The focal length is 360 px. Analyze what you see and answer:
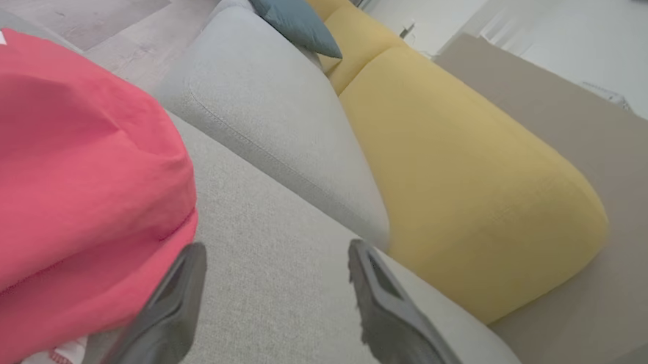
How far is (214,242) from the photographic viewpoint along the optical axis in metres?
0.287

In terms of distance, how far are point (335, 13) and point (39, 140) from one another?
8.873 ft

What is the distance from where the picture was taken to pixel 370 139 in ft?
4.081

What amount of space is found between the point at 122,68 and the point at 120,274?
121.9 cm

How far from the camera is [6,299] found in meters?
0.126

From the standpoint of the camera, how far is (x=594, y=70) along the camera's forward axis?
1.500 m

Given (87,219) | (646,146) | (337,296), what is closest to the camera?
(87,219)

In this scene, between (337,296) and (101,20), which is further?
(101,20)

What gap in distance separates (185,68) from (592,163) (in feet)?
3.295

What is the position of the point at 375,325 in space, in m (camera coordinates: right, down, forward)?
(0.012, 0.033, 0.081)

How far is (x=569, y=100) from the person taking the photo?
1.165m

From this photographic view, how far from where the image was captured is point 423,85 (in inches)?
47.73

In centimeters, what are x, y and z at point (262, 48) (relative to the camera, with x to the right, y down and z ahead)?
(-17.8, -38.2, 106.1)

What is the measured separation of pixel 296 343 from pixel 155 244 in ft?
0.462

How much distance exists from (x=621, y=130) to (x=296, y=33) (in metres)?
1.194

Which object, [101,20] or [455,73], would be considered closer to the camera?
[101,20]

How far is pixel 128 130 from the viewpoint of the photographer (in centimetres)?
21.8

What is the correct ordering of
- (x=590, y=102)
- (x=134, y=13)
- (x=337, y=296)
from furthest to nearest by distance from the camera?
1. (x=134, y=13)
2. (x=590, y=102)
3. (x=337, y=296)

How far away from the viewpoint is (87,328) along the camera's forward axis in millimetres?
147

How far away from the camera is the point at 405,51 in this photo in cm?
155.2

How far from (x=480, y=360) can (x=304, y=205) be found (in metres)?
0.340

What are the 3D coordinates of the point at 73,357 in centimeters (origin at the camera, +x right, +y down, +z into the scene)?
(-11.9, 8.3, 14.7)

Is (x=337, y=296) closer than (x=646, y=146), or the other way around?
(x=337, y=296)
